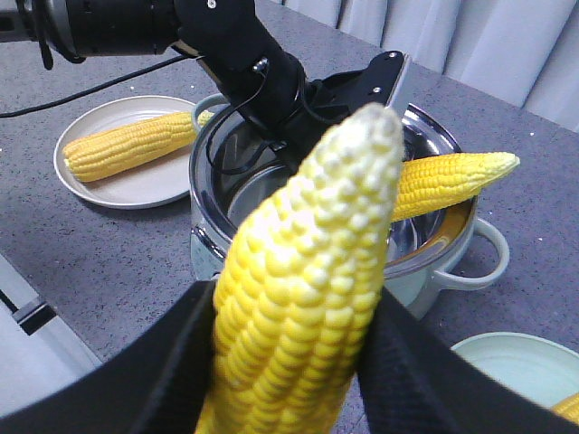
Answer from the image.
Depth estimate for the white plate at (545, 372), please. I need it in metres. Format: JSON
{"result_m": 0.383}
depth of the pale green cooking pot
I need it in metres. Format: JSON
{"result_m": 0.325}
